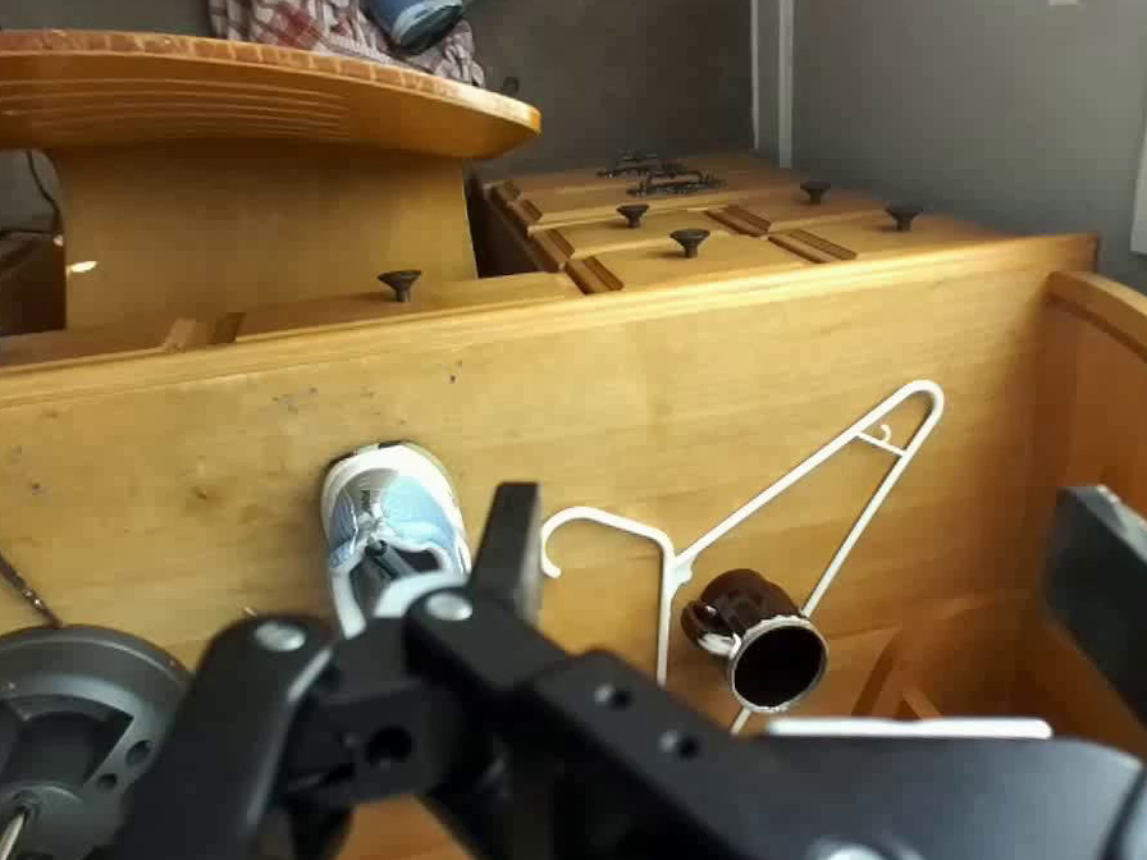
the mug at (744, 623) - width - 66 millimetres
